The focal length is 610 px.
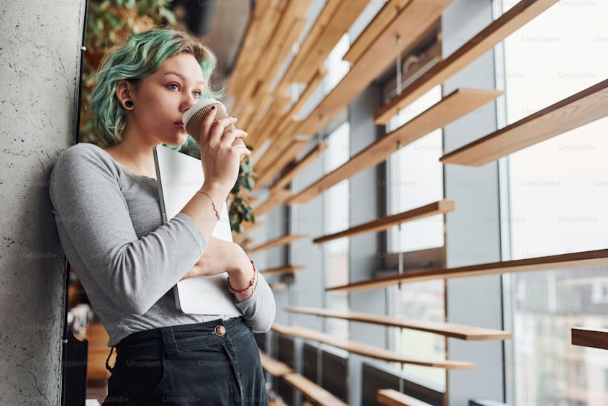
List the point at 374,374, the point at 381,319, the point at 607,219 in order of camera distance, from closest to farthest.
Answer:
the point at 607,219, the point at 381,319, the point at 374,374

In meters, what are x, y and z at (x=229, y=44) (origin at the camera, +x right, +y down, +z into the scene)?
(-0.80, -1.69, 6.44)

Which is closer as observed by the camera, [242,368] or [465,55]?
[242,368]

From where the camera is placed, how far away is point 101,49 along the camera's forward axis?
111 inches

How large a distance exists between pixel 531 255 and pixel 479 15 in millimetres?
859

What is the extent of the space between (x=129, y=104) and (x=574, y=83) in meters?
1.31

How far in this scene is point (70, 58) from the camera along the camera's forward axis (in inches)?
48.2

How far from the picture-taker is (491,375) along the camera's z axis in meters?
2.05

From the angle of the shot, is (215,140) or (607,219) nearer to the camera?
(215,140)

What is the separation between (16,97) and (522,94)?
5.20ft

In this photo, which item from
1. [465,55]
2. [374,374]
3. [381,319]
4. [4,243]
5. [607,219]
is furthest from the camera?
[374,374]

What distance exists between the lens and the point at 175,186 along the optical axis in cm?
116

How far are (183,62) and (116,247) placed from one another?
1.56 ft

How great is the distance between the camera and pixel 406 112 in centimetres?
278

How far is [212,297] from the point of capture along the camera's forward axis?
1120mm

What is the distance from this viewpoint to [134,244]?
0.97m

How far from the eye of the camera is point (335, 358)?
3383mm

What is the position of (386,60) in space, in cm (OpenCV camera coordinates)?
(26, -45, 192)

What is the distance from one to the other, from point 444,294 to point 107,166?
1.30 meters

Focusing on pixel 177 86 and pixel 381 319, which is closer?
pixel 177 86

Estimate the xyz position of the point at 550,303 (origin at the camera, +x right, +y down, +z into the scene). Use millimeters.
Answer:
(750, 306, 1870)

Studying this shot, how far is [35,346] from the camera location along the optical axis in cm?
112

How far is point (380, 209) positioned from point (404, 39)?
1.62 m
